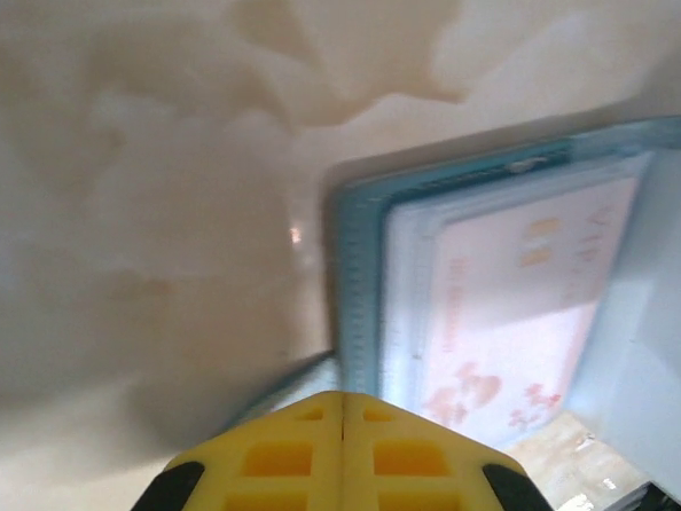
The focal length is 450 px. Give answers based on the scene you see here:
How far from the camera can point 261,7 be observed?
6.4 centimetres

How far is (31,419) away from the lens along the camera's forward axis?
7.8cm

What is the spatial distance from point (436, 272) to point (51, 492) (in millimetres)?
88

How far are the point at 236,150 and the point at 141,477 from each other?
73mm

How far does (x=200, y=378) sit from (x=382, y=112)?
0.063 meters

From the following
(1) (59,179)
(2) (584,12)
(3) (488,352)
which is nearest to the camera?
(1) (59,179)

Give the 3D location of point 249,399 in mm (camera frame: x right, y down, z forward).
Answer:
(-20, 32, 99)

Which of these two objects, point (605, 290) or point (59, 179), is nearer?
point (59, 179)

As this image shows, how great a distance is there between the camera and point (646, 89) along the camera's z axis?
110 mm

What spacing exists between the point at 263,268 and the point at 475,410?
78 millimetres

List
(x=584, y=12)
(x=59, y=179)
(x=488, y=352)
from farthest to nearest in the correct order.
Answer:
(x=488, y=352) → (x=584, y=12) → (x=59, y=179)

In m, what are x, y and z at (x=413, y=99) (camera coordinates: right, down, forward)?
(0.013, -0.029, 0.082)

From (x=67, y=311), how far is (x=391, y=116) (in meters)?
0.064

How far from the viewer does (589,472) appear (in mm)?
236

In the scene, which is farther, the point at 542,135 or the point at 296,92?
the point at 542,135

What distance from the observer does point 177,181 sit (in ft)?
0.230

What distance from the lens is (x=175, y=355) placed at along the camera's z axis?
0.280 feet

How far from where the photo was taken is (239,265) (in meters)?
0.082

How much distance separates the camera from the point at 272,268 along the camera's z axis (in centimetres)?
8.6

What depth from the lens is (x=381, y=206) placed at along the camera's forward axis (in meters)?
0.085

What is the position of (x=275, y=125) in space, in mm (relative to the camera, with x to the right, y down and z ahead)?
(-10, -21, 73)

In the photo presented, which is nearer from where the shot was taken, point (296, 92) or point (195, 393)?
point (296, 92)
